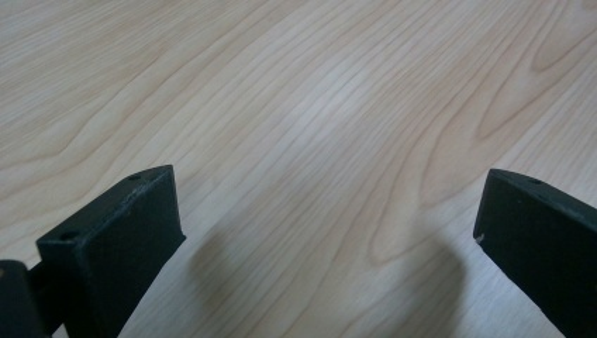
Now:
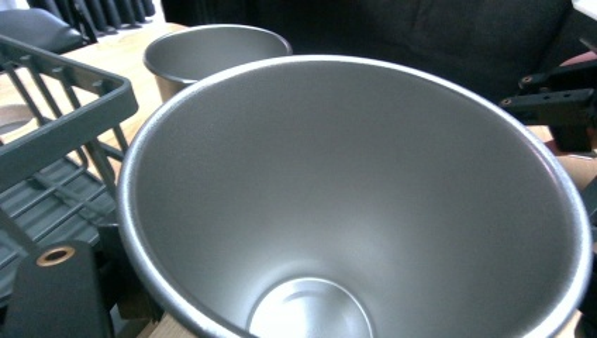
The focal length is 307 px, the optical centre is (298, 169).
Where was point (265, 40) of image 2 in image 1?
out of view
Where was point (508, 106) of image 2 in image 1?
out of view
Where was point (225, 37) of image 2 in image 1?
out of view
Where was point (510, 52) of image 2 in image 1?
out of view
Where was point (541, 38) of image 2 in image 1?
out of view
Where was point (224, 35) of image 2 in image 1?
out of view
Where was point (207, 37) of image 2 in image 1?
out of view
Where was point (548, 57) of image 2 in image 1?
out of view
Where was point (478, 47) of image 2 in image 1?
out of view
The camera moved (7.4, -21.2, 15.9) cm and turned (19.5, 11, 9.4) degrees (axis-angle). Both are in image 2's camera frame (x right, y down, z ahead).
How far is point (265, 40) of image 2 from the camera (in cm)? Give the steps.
Match in image 1: out of view, so can't triangulate
Estimated depth ~ 19.2 cm
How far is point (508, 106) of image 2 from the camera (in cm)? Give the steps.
Match in image 1: out of view, so can't triangulate
Estimated depth ~ 20.3 cm
